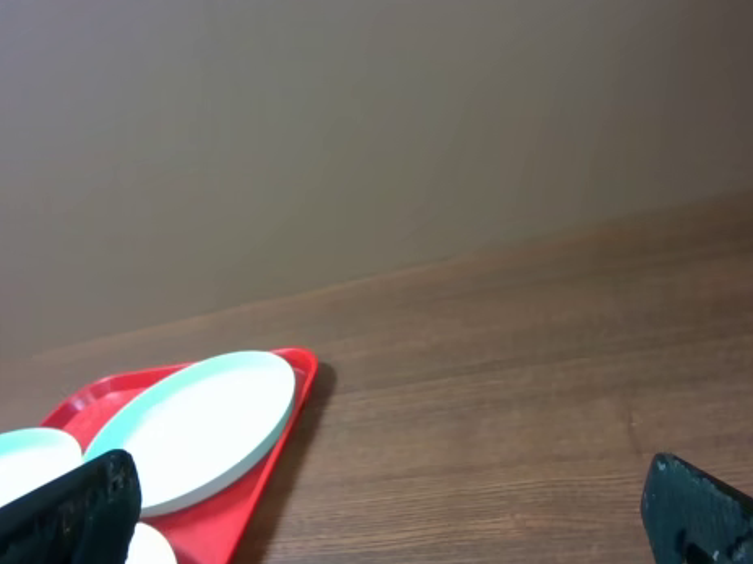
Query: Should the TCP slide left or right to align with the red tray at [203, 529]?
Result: Left
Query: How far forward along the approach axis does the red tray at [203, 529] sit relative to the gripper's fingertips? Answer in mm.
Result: 176 mm
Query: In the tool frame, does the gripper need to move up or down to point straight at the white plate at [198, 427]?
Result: Down
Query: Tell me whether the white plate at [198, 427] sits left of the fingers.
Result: Yes
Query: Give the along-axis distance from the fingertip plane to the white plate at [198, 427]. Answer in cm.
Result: 28.9 cm
